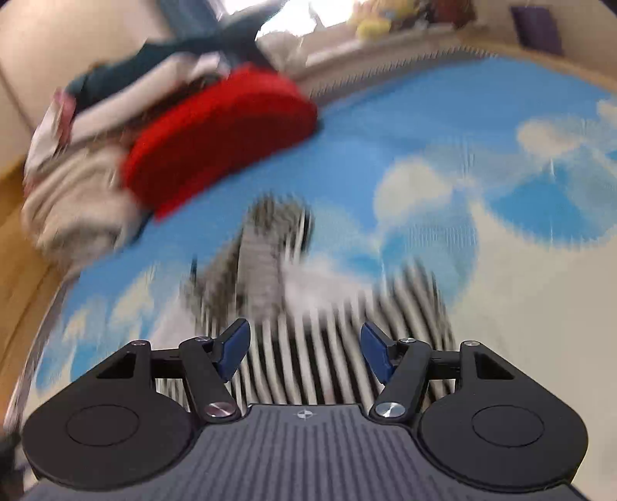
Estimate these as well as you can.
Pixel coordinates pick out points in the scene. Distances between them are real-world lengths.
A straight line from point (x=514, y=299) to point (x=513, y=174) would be 21.6 centimetres long.
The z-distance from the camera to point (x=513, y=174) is 32.4 centimetres.
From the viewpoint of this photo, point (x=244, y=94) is 63.1 centimetres away.
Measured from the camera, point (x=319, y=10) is 143.3 centimetres away.
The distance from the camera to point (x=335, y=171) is 55.0 centimetres.
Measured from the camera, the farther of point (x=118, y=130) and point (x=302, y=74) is point (x=302, y=74).
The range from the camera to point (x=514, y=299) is 21.9 centimetres.
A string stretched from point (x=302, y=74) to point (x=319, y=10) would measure 103.1 centimetres.
